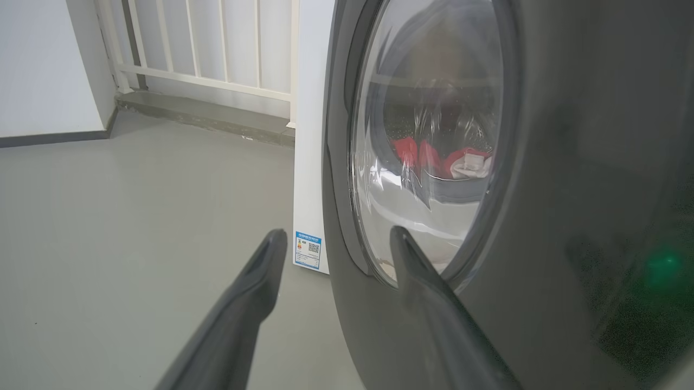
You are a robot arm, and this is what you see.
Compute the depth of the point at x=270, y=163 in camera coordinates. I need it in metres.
1.248 m.
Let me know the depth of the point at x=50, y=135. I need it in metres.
1.250 m.
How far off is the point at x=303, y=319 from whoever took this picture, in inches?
24.8 in.
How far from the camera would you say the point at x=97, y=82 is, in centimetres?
126.7 cm.
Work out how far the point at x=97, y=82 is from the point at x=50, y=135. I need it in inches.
13.8 in.
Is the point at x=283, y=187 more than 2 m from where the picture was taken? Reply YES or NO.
NO.
